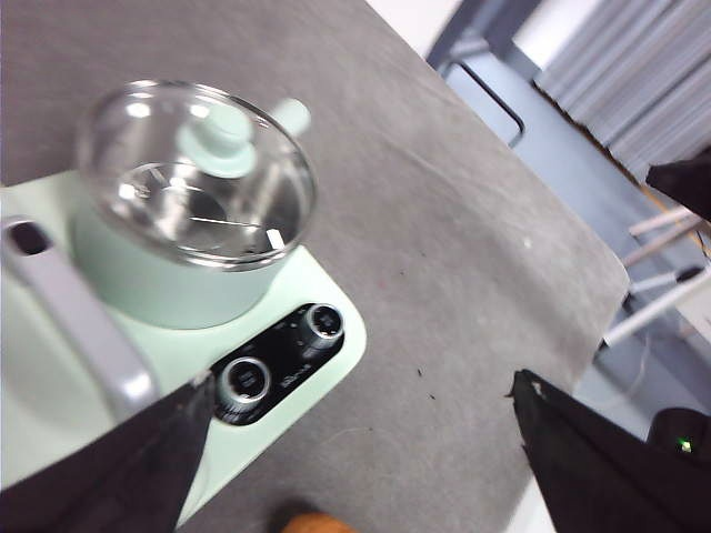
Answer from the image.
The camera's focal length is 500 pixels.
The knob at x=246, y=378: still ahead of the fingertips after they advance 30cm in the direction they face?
no

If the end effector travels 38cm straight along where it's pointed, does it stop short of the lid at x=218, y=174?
no

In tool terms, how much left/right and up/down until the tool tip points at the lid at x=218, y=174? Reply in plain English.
Just 9.3cm to the left and 1.4cm up.

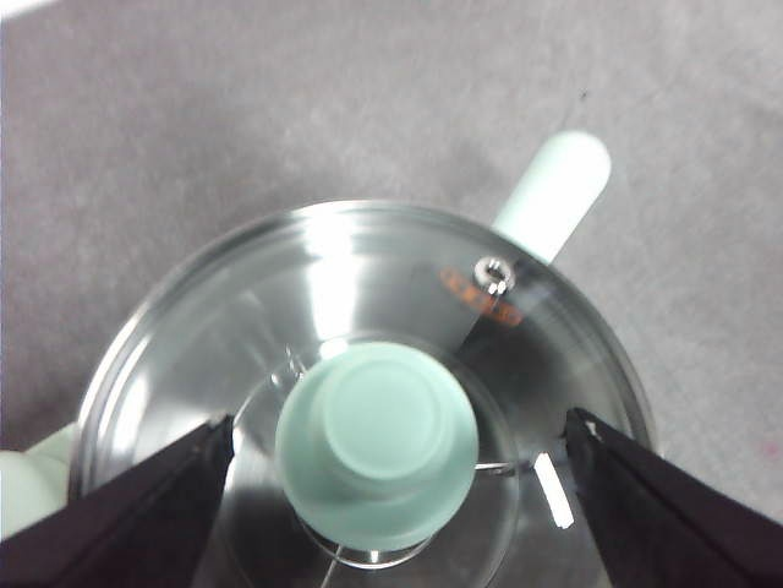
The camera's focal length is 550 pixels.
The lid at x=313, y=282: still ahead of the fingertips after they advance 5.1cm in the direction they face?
yes

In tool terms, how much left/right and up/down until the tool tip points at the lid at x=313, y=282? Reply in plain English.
Just 2.9cm to the left and 1.2cm up.

